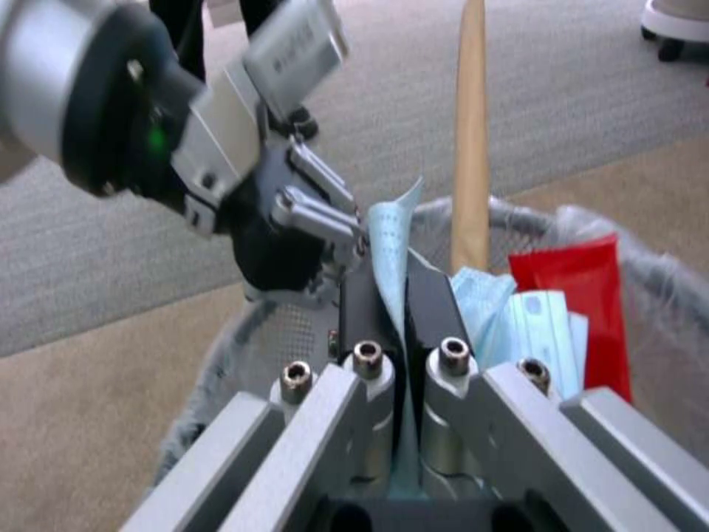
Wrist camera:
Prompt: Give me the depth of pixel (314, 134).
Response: Approx. 1.220m.

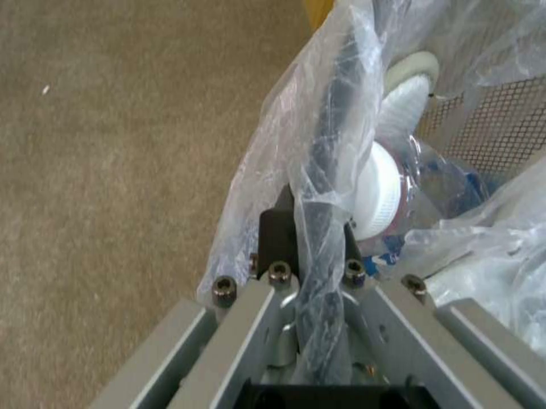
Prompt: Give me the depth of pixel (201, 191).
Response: Approx. 0.460m.

